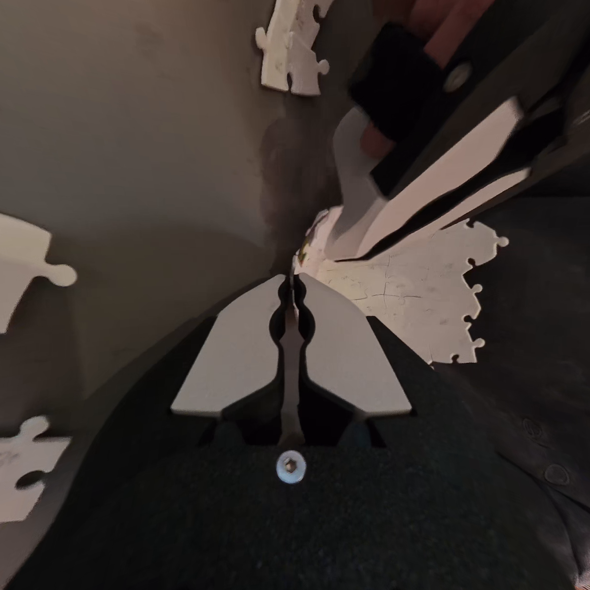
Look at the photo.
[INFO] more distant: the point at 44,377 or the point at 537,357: the point at 537,357
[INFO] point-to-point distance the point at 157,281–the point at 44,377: 1.6 inches
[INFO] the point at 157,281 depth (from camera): 3.6 inches
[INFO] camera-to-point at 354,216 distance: 4.3 inches
